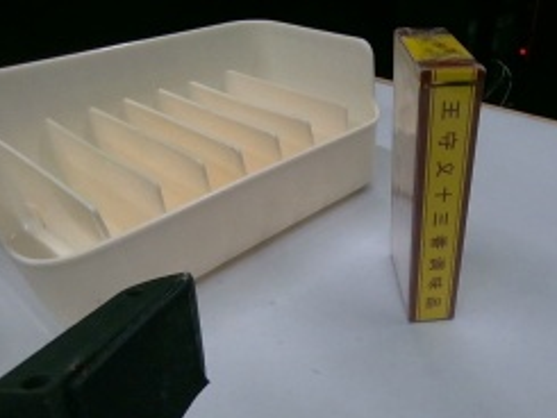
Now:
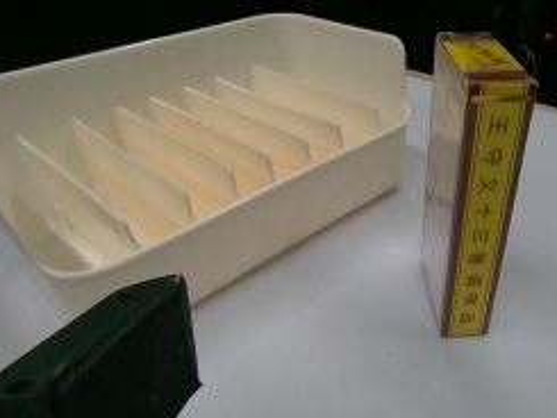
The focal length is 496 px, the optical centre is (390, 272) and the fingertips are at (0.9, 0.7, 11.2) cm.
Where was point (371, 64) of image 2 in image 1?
[341, 67]
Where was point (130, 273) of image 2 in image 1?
[103, 262]
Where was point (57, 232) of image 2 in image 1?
[30, 231]
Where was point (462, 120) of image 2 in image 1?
[417, 106]
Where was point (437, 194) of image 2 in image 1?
[401, 186]
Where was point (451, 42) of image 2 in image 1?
[407, 36]
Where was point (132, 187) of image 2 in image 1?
[105, 181]
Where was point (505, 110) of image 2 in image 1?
[456, 94]
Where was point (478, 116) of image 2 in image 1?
[431, 102]
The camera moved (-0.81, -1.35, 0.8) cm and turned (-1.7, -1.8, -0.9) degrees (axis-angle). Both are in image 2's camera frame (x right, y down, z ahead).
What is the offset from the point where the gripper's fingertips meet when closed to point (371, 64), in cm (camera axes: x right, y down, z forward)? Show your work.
Match in image 1: (341, 67)
Lens distortion: small
With the camera's turn undone = (341, 67) rotated by (1.7, 1.8, 0.9) degrees = (360, 49)
Shift in y = 49 - 64 = -15 px
Pixels from centre = 49 - 272 = -223 px
Depth = (focal length * move down - pixels from centre * move ahead) / shift = (496 * (-1.35) - (-223) * 0.8) / (-15) = (-669.6 - (-178.4)) / (-15) = -491.2 / (-15) = 32.7 cm
Right of the camera = (x - centre x) * depth / focal length = (371 - 390) * 32.7 / 496 = -1.3 cm
Down from the camera = (y - centre y) * depth / focal length = (64 - 272) * 32.7 / 496 = -13.7 cm
From the fingertips = (right, down, depth) - fingertips = (-1.3, -13.7, 32.7) - (0.9, 0.7, 11.2) = (-2.2, -14.4, 21.5) cm
Between the fingers? no
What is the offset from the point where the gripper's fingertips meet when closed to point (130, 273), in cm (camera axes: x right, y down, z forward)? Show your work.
Match in image 1: (103, 262)
Lens distortion: small
With the camera's turn undone = (103, 262) rotated by (1.7, 1.8, 0.9) degrees = (123, 243)
Shift in y = 243 - 273 = -30 px
Pixels from centre = 243 - 272 = -29 px
Depth = (focal length * move down - pixels from centre * move ahead) / shift = (496 * (-1.35) - (-29) * 0.8) / (-30) = (-669.6 - (-23.2)) / (-30) = -646.4 / (-30) = 21.5 cm
Right of the camera = (x - centre x) * depth / focal length = (130 - 390) * 21.5 / 496 = -11.3 cm
Down from the camera = (y - centre y) * depth / focal length = (273 - 272) * 21.5 / 496 = 0.0 cm
From the fingertips = (right, down, depth) - fingertips = (-11.3, 0.0, 21.5) - (0.9, 0.7, 11.2) = (-12.2, -0.7, 10.3) cm
Between the fingers? no
